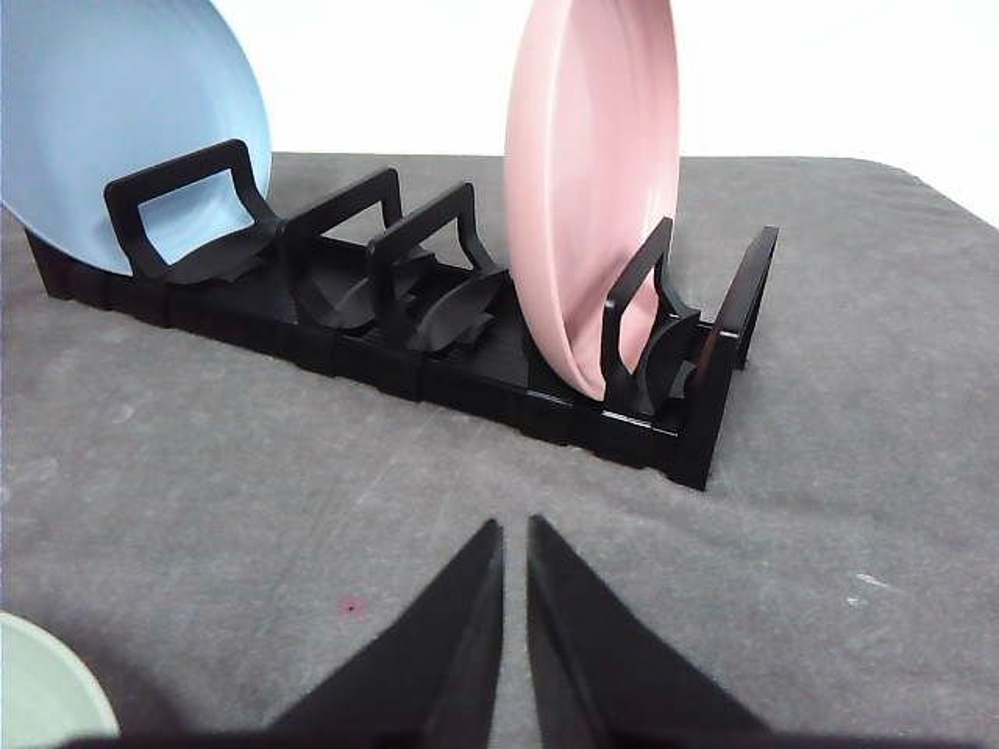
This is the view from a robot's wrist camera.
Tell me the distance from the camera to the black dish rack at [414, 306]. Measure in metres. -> 0.410
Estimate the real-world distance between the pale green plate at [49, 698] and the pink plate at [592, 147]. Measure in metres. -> 0.296
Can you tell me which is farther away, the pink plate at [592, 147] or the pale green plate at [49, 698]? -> pink plate
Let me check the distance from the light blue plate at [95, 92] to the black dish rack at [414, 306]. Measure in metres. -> 0.222
